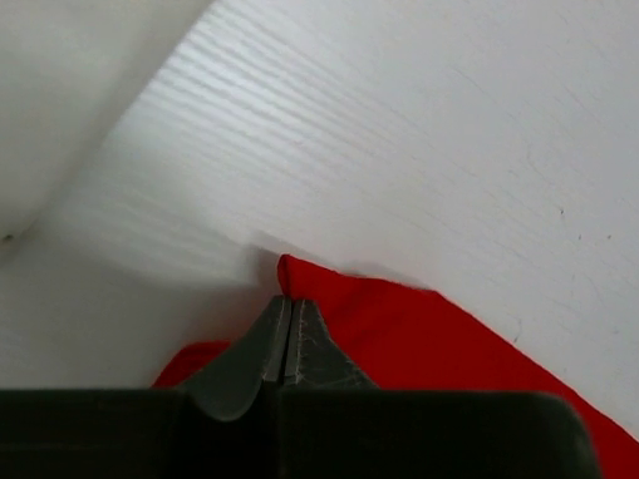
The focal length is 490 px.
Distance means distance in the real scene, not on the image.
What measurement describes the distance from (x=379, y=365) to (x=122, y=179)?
114 millimetres

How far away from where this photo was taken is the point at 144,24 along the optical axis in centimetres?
11.5

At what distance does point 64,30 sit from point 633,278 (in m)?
0.26

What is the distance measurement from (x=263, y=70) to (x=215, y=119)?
21 millimetres

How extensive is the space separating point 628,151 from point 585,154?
0.089 feet

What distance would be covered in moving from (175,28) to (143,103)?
0.03 m

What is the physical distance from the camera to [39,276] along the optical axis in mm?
136

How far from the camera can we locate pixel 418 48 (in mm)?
168

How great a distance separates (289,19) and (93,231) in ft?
0.28

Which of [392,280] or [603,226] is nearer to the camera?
[392,280]

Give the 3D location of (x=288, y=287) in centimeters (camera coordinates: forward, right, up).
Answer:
(16.4, -1.0, -1.6)

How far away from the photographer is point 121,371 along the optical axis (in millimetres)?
151

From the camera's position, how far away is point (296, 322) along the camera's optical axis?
118 millimetres

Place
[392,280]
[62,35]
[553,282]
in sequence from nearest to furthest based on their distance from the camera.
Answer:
[62,35]
[392,280]
[553,282]

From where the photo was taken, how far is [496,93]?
0.608ft

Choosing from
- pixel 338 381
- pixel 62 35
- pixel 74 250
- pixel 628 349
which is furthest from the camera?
pixel 628 349

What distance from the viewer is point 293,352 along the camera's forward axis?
9.8cm

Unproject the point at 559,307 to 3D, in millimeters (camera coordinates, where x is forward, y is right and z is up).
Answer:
(229, 112, -32)

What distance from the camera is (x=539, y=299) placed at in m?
0.22

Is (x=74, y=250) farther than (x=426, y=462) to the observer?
Yes

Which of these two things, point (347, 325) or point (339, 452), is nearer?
point (339, 452)

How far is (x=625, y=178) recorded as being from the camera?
0.23m

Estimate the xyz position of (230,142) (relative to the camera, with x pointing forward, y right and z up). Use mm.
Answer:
(149, -27, 29)
